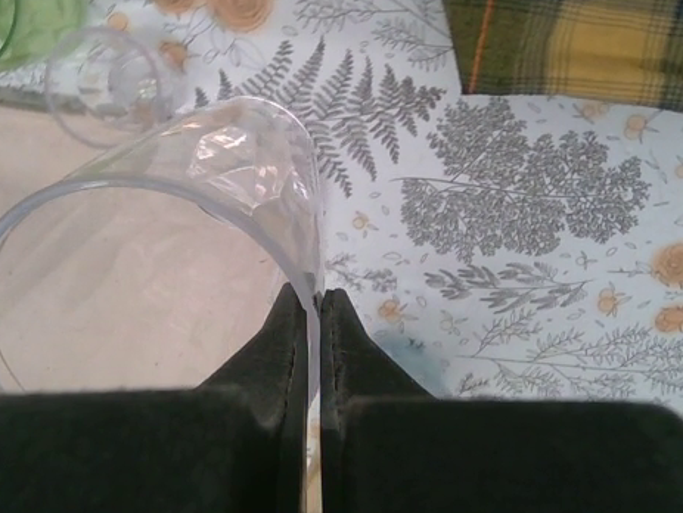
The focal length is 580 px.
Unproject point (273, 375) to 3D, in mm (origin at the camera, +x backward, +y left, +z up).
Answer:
(-88, 10, -18)

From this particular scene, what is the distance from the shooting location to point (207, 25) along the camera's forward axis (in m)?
0.349

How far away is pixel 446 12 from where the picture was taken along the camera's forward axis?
1.023 ft

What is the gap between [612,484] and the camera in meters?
0.033

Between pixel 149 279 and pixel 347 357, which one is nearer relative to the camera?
pixel 347 357

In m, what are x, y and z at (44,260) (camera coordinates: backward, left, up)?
(-0.153, 0.080, -0.001)

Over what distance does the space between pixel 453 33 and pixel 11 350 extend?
26.4 cm

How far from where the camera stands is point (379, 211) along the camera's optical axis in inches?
15.05

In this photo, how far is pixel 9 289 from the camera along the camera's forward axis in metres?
0.142

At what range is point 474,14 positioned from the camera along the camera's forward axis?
30.2cm

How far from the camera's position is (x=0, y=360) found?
5.55 inches

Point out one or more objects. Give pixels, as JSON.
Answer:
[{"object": "clear glass", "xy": [148, 242]}]

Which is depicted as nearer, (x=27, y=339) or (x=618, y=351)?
(x=27, y=339)

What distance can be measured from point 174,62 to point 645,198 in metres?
0.311

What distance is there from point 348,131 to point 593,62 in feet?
0.477

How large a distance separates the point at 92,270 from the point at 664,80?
0.285 meters

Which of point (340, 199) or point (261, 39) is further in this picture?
point (340, 199)

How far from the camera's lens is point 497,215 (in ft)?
1.245
